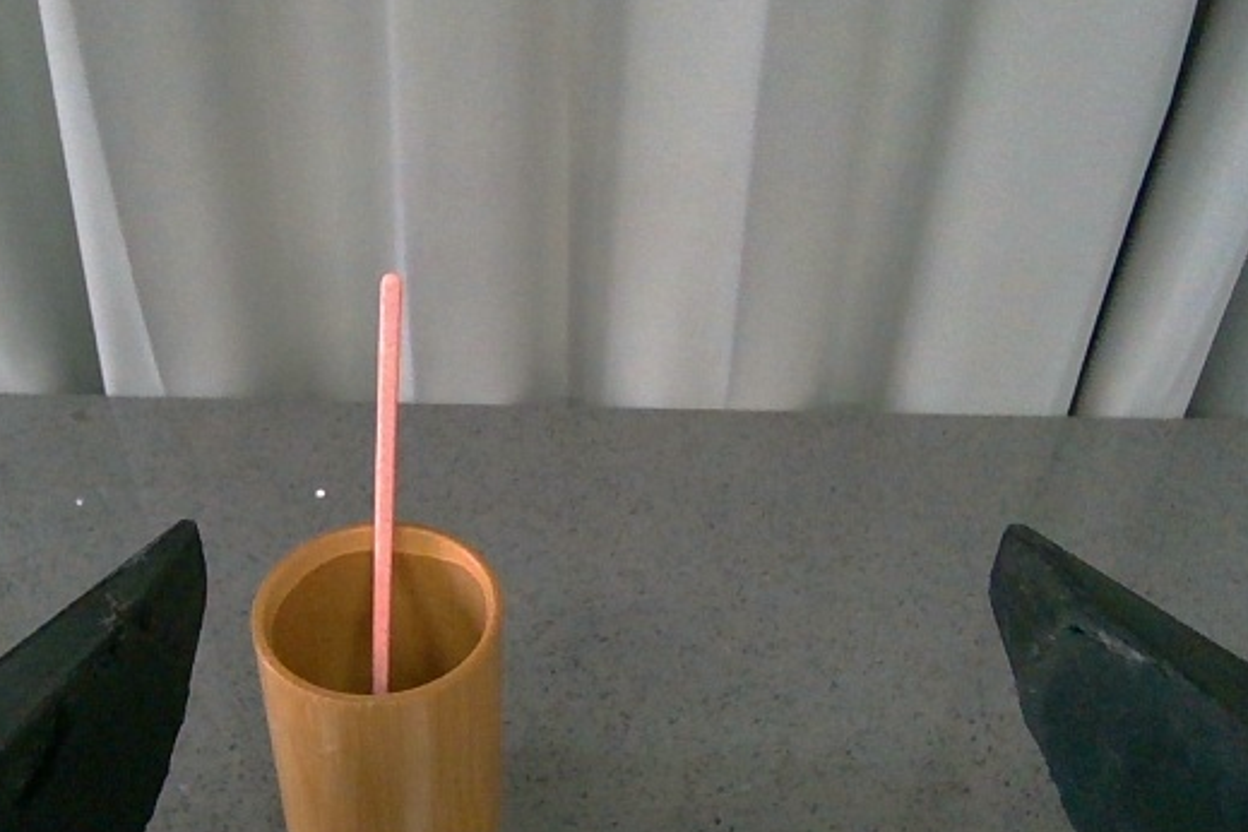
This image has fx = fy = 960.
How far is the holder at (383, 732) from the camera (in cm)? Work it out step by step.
Actual size ≈ 7.5 cm
Edges: (268, 711), (501, 711)
Size in pixels = 501 − 268 = 233 px
Depth = focal length × actual size ÷ size in pixels = 960 × 7.5 ÷ 233 = 30.9 cm
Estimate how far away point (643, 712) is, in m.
0.43
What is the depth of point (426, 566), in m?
0.34
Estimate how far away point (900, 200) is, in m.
0.58
